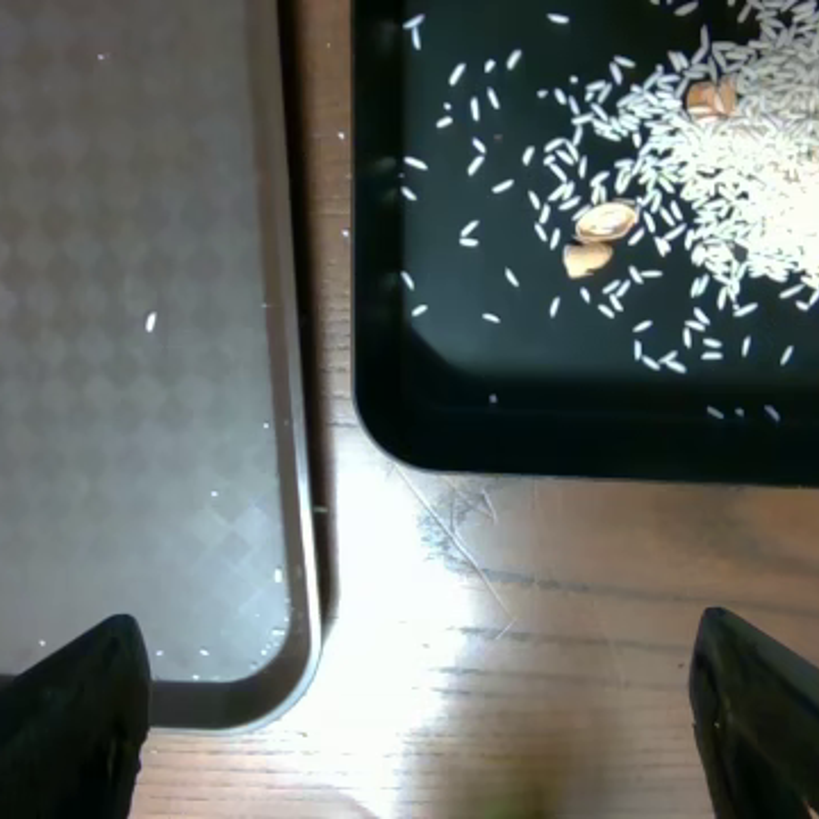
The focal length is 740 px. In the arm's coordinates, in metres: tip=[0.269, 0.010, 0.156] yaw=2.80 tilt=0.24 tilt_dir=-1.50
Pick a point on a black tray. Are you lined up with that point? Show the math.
Black tray: pixel (515, 396)
Where the gripper would land: (453, 406)
Error right in the picture ≈ 0.021 m
Error up in the picture ≈ 0.004 m
Picture right, in the arm's axes = (cos(yaw), sin(yaw)) = (cos(2.80), sin(2.80)) = (-0.942, 0.335)
Picture up, in the arm's axes = (-sin(yaw), cos(yaw)) = (-0.335, -0.942)
Move = error right × picture right + error up × picture up = 0.021 × (-0.942, 0.335) + 0.004 × (-0.335, -0.942) = (-0.021, 0.003) m
Goal = tip + move = (0.269, 0.010) + (-0.021, 0.003) = (0.248, 0.013) m
Distance to move = √((-0.021)² + 0.003²) = 0.021 m
Lined up (within 0.02 m)? 0.021 ≥ 0.02, so no
